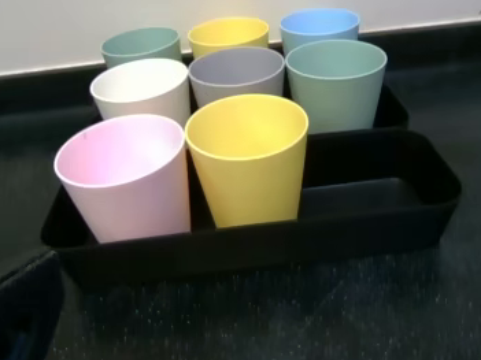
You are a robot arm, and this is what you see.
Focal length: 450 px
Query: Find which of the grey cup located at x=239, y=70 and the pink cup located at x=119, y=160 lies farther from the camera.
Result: grey cup
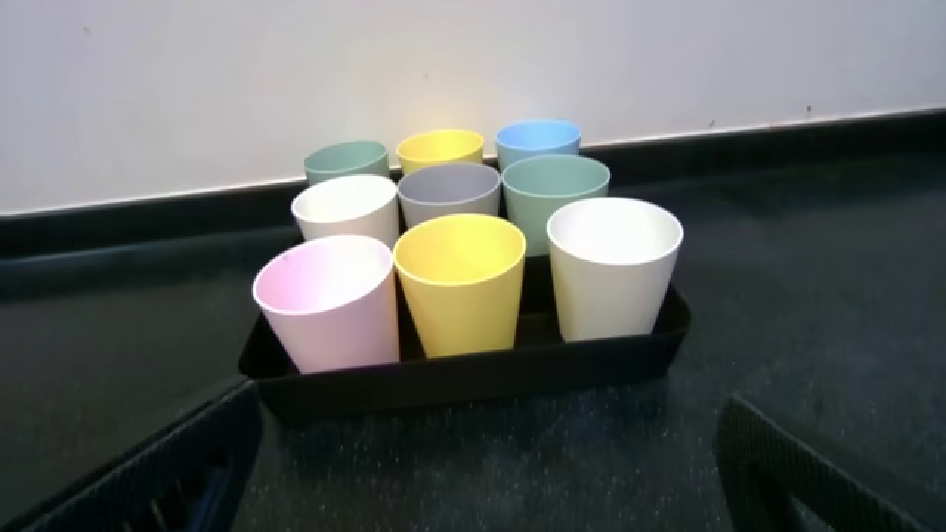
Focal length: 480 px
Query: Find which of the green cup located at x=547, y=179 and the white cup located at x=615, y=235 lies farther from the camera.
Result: green cup
